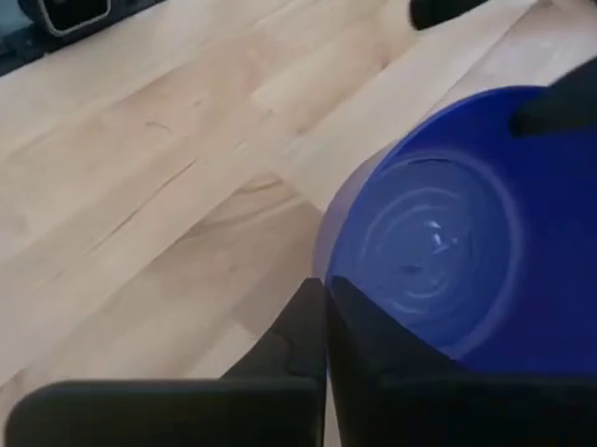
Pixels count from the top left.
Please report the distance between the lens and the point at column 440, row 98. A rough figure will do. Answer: ~30 centimeters
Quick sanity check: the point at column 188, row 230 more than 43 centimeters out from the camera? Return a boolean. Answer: false
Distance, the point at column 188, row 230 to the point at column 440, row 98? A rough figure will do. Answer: ~21 centimeters
